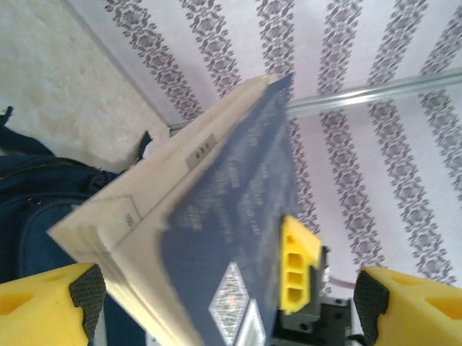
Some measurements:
Prompt: Would turning the camera right swing it toward or away from the bag seen at (36, 209)?
Response: away from

Prompt: Which side border of the image, right or left, has more space between it and the bag seen at (36, 209)?
Response: right

